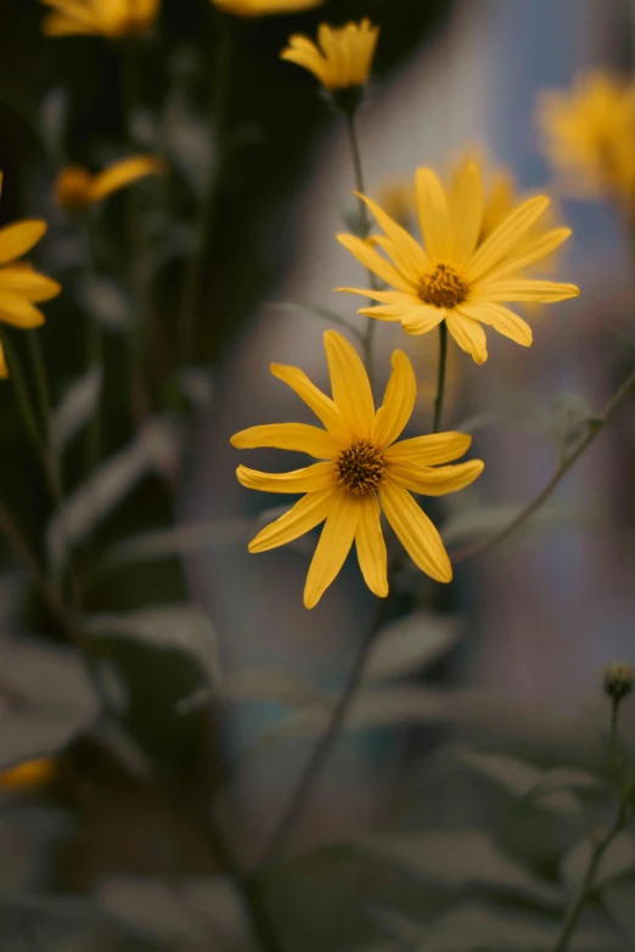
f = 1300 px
[request] Are the camera and the flower disc floret at (360, 467) separated by more than 60 centimeters? Reply YES or NO.
[reply] NO
[request] Are the camera and the surface at (621, 119) separated by more than 120 centimeters? Reply YES or NO.
[reply] NO
[request] Are the camera and the yellow petal at (331, 547) separated by more than 10 centimeters? Reply YES or NO.
[reply] YES
[request] Are the camera and the thin stem at (209, 195) separated by more than 20 centimeters? Reply YES or NO.
[reply] YES
[request] Are the camera and the surface at (411, 520) separated by more than 60 centimeters? Reply YES or NO.
[reply] NO
[request] Are the camera and the yellow flower at (358, 472) separated by more than 15 centimeters? Reply YES or NO.
[reply] YES
